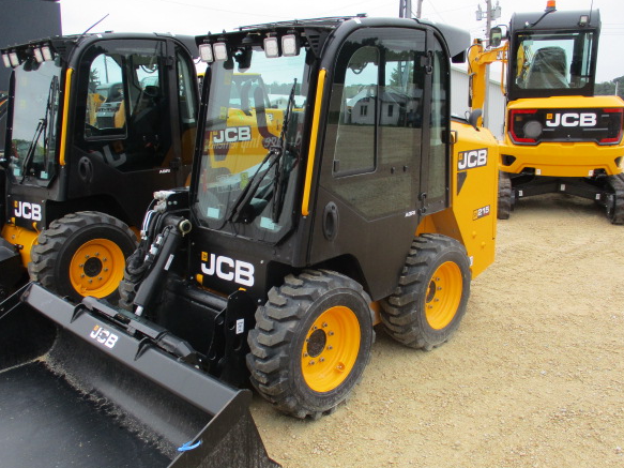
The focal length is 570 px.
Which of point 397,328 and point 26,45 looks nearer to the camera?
point 397,328

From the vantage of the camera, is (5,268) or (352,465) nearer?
(352,465)

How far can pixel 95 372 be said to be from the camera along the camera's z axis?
3188mm

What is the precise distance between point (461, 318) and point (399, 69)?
6.52 feet

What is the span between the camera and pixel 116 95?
4.98m

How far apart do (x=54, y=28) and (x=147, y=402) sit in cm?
955

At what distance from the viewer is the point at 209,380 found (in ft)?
8.07

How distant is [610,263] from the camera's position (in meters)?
6.21

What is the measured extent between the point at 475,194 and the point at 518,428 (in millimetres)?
1935

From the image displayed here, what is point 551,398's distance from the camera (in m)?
3.47

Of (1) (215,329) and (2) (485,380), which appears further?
(2) (485,380)

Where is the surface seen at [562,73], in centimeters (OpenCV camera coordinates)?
(361, -231, 820)

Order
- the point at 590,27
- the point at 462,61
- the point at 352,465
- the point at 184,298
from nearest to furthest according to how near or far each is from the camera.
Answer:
the point at 352,465, the point at 184,298, the point at 462,61, the point at 590,27

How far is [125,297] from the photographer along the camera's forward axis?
3602 mm

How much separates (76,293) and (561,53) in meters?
7.18

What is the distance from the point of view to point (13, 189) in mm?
5178

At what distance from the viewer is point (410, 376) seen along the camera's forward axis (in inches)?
148

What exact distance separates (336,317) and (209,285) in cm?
83

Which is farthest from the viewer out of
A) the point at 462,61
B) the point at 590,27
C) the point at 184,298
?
the point at 590,27

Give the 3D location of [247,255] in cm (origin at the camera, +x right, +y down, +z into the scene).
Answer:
(-36, 12, 324)

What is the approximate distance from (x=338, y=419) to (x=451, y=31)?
8.57ft

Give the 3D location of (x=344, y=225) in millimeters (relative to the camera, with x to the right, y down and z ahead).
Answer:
(182, -48, 3233)

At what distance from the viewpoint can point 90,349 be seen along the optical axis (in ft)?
10.6
